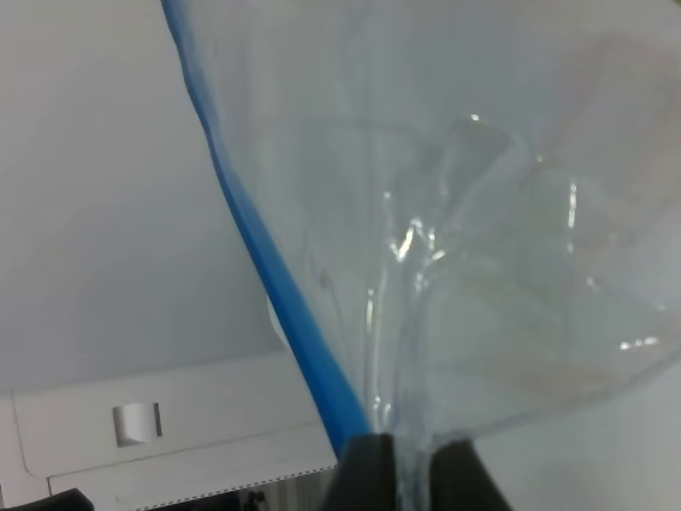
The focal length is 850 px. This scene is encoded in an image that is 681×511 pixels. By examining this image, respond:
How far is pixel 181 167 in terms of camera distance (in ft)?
2.695

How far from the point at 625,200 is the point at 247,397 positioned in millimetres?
1305

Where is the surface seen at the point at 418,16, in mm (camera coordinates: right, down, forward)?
(36, -109, 393)

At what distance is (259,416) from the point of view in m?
1.543

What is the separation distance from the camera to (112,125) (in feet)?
2.536

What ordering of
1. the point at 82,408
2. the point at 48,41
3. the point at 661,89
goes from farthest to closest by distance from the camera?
the point at 82,408 > the point at 48,41 > the point at 661,89

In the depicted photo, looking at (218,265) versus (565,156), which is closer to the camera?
(565,156)

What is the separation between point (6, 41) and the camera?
2.302 ft

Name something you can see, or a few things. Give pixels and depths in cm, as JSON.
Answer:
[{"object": "bag", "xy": [493, 217], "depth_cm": 34.8}]

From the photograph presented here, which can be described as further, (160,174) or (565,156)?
(160,174)

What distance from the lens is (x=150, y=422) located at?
61.49 inches

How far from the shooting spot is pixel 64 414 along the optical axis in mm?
1519

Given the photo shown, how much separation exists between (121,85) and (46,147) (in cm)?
8.9

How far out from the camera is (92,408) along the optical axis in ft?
5.013

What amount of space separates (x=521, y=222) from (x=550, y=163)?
0.089 ft

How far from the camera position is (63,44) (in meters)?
0.715

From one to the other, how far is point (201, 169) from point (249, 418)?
32.06 inches

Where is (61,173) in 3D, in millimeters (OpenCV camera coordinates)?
(-251, -74, 788)
